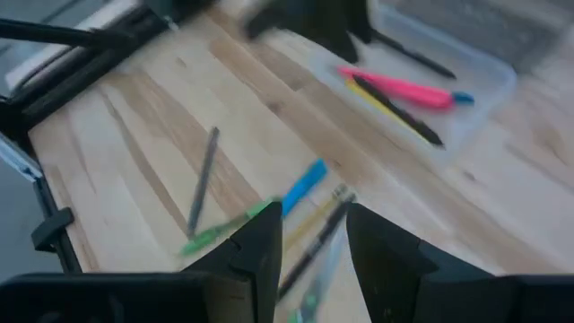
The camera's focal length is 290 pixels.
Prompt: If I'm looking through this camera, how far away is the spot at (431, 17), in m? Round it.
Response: It's about 0.41 m away.

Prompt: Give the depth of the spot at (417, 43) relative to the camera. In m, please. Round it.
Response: Approximately 0.39 m.

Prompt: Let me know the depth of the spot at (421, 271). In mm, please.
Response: Looks like 60 mm.

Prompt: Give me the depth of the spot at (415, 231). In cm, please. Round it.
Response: Looks like 31 cm.

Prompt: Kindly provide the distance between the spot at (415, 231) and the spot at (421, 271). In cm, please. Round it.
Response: roughly 28 cm

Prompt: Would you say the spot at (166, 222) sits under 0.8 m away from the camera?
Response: Yes

